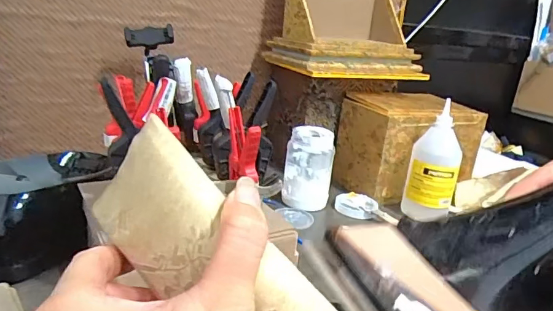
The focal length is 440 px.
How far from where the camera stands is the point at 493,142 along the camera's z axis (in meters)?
1.458

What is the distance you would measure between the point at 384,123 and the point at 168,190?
58.9cm

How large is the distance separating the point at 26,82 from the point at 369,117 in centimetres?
57.4

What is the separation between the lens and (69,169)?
670mm

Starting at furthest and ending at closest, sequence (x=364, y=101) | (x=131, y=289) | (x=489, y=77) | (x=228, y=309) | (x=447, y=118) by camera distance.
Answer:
(x=489, y=77), (x=364, y=101), (x=447, y=118), (x=131, y=289), (x=228, y=309)

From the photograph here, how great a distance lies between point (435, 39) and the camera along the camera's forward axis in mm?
1249

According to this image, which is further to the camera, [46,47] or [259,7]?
[259,7]

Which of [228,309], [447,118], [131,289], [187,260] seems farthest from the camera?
[447,118]

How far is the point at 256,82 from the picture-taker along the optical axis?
19.16 inches

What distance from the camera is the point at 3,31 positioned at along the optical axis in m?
0.689

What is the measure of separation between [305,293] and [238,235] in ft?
0.134

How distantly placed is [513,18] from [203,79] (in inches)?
52.77

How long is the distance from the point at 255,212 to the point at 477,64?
53.72 inches

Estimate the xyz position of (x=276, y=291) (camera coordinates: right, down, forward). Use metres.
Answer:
(0.000, 0.057, 0.185)

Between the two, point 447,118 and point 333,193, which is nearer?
point 447,118

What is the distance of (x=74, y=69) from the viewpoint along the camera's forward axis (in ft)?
2.450

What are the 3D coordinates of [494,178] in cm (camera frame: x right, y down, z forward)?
(44.7, 4.7, 90.5)

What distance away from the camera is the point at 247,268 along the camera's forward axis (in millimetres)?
170

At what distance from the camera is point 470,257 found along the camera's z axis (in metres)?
0.208

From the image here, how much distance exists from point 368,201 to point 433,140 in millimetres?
142

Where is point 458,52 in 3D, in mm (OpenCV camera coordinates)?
(537, -304, 1305)

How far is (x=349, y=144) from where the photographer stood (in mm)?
823

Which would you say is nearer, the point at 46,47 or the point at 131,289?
the point at 131,289
